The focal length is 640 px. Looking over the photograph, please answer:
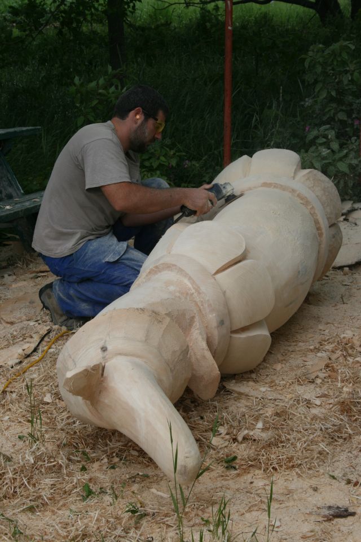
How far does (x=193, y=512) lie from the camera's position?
6.91 feet

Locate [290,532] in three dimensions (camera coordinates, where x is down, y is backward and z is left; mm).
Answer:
(816, -2014, -344)

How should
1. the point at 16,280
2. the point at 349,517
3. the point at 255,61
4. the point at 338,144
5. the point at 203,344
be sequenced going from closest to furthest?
the point at 349,517 < the point at 203,344 < the point at 16,280 < the point at 338,144 < the point at 255,61

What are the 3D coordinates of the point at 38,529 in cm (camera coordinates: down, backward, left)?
(83, -207, 46)

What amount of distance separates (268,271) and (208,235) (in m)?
0.32

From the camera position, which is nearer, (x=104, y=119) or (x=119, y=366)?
(x=119, y=366)

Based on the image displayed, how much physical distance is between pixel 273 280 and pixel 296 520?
3.80ft

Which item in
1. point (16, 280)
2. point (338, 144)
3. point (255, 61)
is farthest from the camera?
point (255, 61)

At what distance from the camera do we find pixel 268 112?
6387mm

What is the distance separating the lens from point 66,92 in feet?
20.8

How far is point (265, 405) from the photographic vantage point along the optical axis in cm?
279

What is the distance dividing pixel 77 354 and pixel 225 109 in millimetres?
3129

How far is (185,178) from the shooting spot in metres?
6.16

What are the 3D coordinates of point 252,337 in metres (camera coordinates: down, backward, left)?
(0.29, -2.81, -0.31)

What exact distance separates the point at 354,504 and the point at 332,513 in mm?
101

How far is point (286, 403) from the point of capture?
2783 mm

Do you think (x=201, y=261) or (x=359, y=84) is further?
(x=359, y=84)

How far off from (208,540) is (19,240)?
3.69 meters

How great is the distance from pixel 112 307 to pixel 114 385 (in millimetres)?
491

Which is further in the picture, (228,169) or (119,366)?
(228,169)

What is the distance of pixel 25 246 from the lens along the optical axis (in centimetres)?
508

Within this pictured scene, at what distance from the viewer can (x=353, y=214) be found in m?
5.33

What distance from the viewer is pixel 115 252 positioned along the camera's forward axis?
12.0ft
